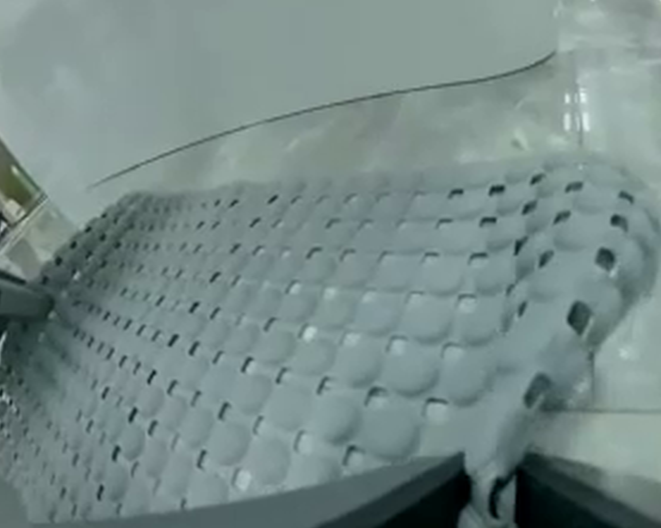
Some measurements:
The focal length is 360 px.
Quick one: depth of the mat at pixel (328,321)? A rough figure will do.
17cm.
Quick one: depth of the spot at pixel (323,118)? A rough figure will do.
44cm.
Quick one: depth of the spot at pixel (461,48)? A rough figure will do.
33cm.
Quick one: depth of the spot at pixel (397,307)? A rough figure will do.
15cm.
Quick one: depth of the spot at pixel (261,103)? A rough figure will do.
50cm.
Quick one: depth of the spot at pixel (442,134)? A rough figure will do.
29cm.
